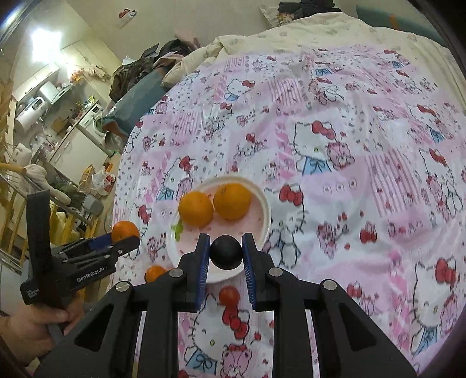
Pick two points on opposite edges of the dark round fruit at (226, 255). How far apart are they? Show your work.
Real span ≈ 2.4 cm
Endpoints: (221, 235), (230, 270)
Apparent span = √((230 − 221)² + (270 − 235)²) = 36 px
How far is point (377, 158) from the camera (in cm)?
21.0
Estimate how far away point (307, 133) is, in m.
0.316
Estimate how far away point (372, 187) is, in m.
0.204
